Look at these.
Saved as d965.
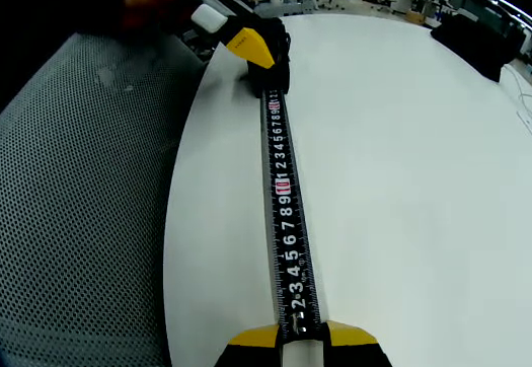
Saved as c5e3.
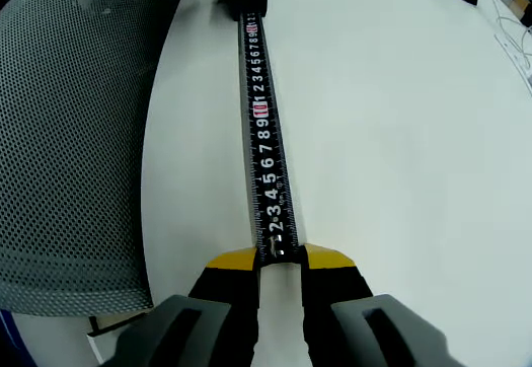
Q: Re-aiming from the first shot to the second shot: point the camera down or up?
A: down
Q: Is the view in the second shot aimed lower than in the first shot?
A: yes
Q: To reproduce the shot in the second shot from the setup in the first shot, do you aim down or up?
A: down
